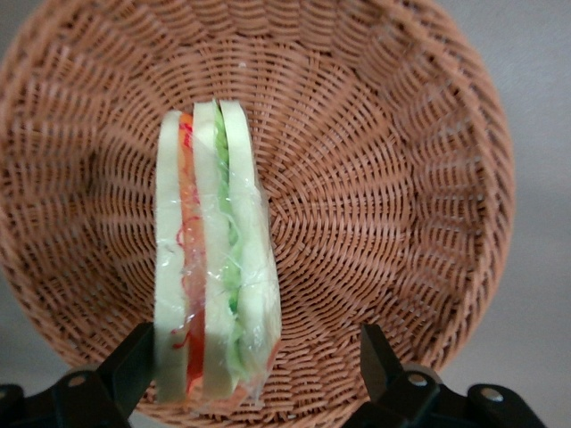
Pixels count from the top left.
> camera frame (x right, y up, z backward): where is the sandwich relative to the fingertip point, in centimeters?
(-1.9, 3.5, 1.3)
